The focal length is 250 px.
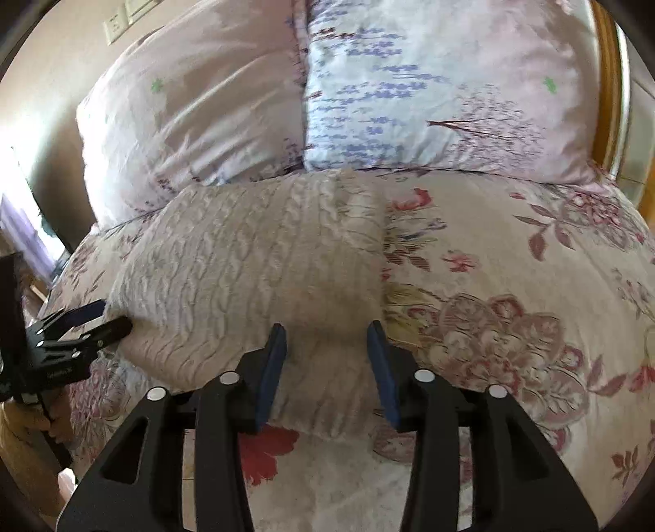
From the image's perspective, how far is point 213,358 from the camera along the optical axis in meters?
0.126

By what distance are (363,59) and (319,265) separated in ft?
0.798

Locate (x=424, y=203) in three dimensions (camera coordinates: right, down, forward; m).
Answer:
(0.099, -0.063, 0.237)

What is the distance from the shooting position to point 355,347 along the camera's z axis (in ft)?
0.392

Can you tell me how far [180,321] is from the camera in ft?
0.481

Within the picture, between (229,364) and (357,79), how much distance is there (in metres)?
0.293

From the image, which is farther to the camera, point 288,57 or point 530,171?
point 288,57

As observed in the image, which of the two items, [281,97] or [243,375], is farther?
[281,97]

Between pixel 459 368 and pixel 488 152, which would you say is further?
pixel 488 152

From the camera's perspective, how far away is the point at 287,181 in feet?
0.721

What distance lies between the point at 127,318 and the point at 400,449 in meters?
0.223

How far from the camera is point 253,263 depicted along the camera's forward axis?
157 mm

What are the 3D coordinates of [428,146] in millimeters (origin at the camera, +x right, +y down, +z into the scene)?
(111, -130, 238)

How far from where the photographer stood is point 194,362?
0.414 feet

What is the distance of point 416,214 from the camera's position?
0.228 metres

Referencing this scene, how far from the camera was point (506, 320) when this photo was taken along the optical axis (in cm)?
13.5

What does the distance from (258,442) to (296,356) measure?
2.50 inches
